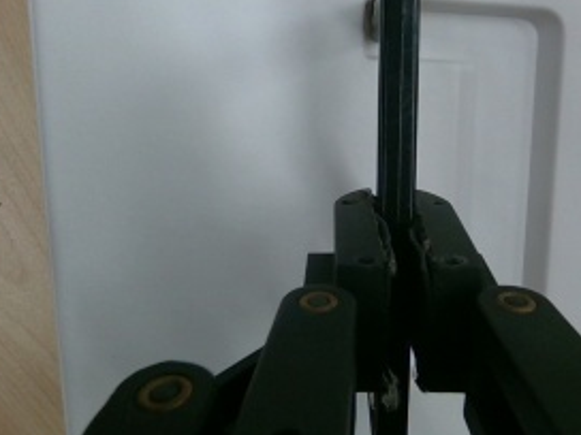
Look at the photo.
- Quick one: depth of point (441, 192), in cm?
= 15.9
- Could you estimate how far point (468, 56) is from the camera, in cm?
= 15.1
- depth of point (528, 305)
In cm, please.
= 6.9
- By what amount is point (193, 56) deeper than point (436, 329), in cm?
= 5.7
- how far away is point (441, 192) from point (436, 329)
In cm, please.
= 9.2
